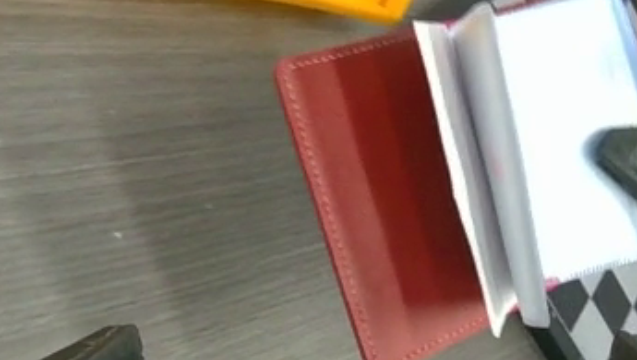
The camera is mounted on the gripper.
Give me the range from the camera to the point at (x=12, y=204). ~294 mm
Camera-to-point at (x=554, y=124) range? ~282 mm
Which is more close to camera, the point at (x=549, y=100) or the point at (x=224, y=296)? The point at (x=549, y=100)
I need the actual distance from the point at (x=549, y=2) to the point at (x=12, y=204), not the on-screen one. ~206 mm
Could you work out the distance between the point at (x=554, y=124) and the point at (x=37, y=268)? ~192 mm
